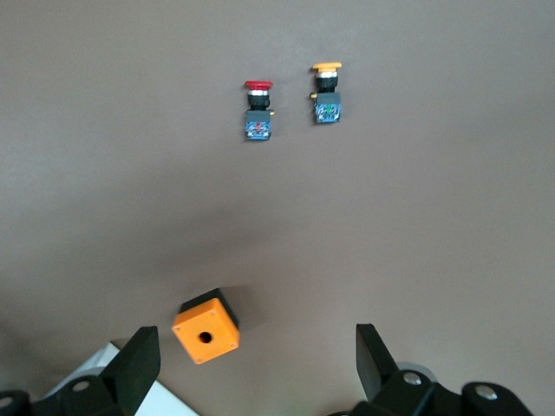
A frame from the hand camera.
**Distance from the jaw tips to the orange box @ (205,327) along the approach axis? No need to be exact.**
Looks like 32 cm.

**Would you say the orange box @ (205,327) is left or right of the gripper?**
Should be left.

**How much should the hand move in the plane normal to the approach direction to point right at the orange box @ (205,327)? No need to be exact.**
Move the gripper 10 cm to the left and 15 cm down.

